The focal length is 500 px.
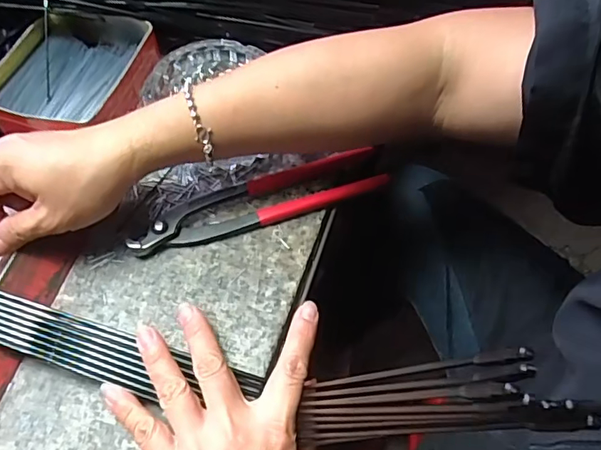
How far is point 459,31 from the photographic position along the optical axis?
0.961ft

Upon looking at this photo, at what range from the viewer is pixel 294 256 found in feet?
1.191

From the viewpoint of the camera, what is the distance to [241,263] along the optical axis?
0.360 meters

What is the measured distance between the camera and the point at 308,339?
304mm

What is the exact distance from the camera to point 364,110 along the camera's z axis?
1.012 ft

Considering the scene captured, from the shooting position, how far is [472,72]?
0.288 m

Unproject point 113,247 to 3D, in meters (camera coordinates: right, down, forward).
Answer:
(-0.135, 0.016, 0.360)

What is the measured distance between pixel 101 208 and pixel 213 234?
8.2 cm

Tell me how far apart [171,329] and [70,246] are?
0.094 metres

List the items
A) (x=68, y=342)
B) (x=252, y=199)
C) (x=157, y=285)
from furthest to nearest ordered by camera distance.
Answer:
1. (x=252, y=199)
2. (x=157, y=285)
3. (x=68, y=342)

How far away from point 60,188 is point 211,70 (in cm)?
19.4

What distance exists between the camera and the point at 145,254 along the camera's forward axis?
355mm

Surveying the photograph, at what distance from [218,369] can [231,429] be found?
0.115 feet

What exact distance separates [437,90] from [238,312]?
0.634 ft

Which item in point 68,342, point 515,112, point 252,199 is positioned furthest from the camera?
point 252,199

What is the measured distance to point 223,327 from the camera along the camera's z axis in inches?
13.15

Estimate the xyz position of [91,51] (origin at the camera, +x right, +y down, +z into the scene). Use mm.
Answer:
(-183, -152, 436)

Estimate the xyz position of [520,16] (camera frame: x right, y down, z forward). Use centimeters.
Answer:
(12.6, -11.9, 28.6)

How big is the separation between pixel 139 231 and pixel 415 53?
22.5 centimetres

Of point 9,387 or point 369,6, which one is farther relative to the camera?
point 369,6

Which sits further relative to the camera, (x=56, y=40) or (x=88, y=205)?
(x=56, y=40)

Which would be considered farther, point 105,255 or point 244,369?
point 105,255

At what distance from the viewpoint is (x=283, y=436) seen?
0.270 m
